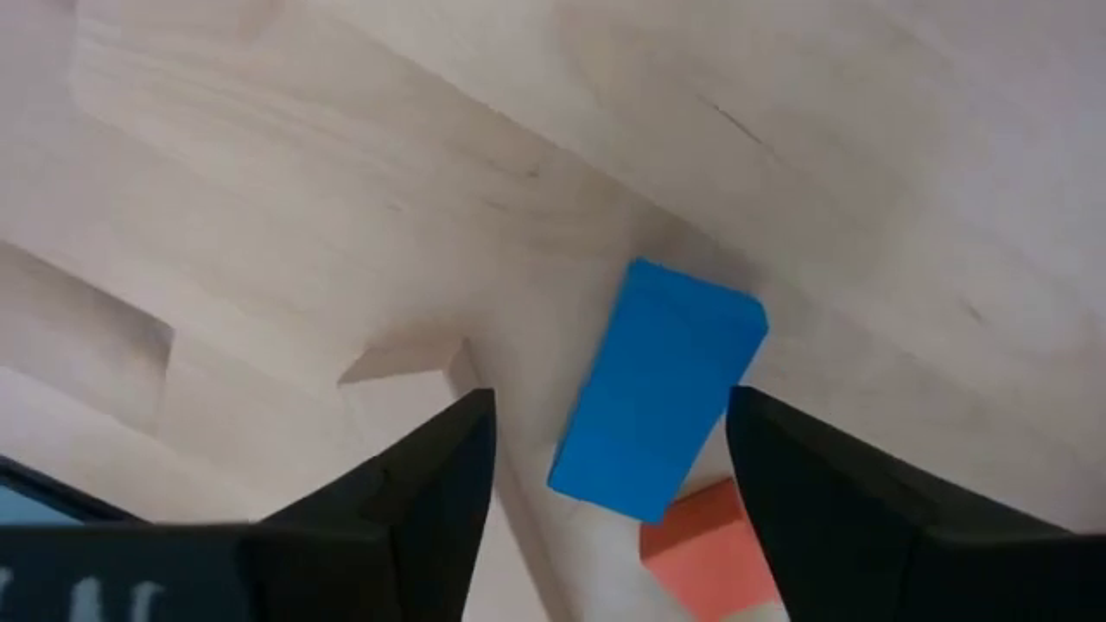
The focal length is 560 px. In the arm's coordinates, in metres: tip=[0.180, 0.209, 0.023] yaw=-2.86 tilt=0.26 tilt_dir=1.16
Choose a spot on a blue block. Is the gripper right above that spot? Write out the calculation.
Blue block: pixel (659, 415)
Going straight down, the gripper lands at: (611, 380)
Gap right in the image ~ 0.011 m
Gap up in the image ~ -0.008 m
Image right, in the arm's axes = (cos(yaw), sin(yaw)) = (cos(-2.86), sin(-2.86)) = (-0.961, -0.278)
Image up, in the arm's axes = (-sin(yaw), cos(yaw)) = (0.278, -0.961)
Move = gap right * image right + gap up * image up = 0.011 * (-0.961, -0.278) + (-0.008) * (0.278, -0.961) = (-0.013, 0.005) m
Goal = tip + move = (0.180, 0.209) + (-0.013, 0.005) = (0.167, 0.214) m
Length of the move = sqrt((-0.013)**2 + 0.005**2) = 0.014 m
Lined up (within 0.02 m)? 0.014 < 0.02, so yes
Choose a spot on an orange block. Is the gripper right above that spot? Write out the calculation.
Orange block: pixel (709, 545)
Going straight down, the gripper lands at: (611, 380)
Gap right in the image ~ 0.028 m
Gap up in the image ~ -0.050 m
Image right, in the arm's axes = (cos(yaw), sin(yaw)) = (cos(-2.86), sin(-2.86)) = (-0.961, -0.278)
Image up, in the arm's axes = (-sin(yaw), cos(yaw)) = (0.278, -0.961)
Move = gap right * image right + gap up * image up = 0.028 * (-0.961, -0.278) + (-0.050) * (0.278, -0.961) = (-0.041, 0.040) m
Goal = tip + move = (0.180, 0.209) + (-0.041, 0.040) = (0.139, 0.249) m
Length of the move = sqrt((-0.041)**2 + 0.040**2) = 0.057 m
Lined up (within 0.02 m)? 0.057 >= 0.02, so no
